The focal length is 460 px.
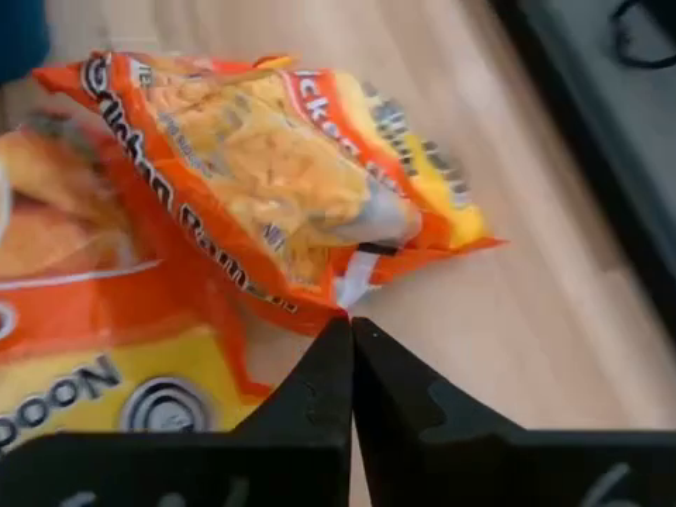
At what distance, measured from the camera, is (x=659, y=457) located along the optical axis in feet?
0.115

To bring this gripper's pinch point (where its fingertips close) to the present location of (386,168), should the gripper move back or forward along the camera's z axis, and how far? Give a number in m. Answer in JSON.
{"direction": "forward", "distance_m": 0.045}

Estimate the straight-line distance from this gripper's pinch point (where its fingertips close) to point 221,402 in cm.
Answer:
4.2

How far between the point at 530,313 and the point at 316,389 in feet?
0.492

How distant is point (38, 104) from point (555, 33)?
251 mm

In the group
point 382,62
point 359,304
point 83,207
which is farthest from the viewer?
point 382,62

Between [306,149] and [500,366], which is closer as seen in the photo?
[306,149]

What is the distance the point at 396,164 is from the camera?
158 mm

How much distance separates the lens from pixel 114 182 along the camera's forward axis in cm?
12.1

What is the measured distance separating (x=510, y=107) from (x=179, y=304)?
0.648ft

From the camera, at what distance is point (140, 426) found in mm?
106

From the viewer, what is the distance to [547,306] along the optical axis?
7.79 inches

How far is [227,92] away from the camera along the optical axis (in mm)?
132

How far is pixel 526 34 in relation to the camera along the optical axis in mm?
253

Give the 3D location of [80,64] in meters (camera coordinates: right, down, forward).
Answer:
(-0.076, -0.056, 0.130)

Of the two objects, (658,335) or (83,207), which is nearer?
(83,207)

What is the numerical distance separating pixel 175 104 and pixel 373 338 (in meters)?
0.086

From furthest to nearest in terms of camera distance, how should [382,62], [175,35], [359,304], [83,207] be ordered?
[382,62]
[175,35]
[359,304]
[83,207]

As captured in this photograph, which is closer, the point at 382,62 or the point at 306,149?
the point at 306,149

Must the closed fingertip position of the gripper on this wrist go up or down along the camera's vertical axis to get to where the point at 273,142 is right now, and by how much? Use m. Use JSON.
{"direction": "up", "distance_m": 0.051}

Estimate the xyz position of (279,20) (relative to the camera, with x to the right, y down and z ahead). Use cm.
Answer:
(-2.8, -11.1, 21.5)

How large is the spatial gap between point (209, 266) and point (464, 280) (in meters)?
0.107

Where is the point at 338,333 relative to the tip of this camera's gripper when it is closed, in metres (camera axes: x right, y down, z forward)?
(-0.004, -0.003, -0.015)

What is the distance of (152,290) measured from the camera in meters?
0.118

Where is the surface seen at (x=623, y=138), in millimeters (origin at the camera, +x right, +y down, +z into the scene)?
(139, -56, 229)

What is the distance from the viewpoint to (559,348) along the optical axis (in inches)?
7.55
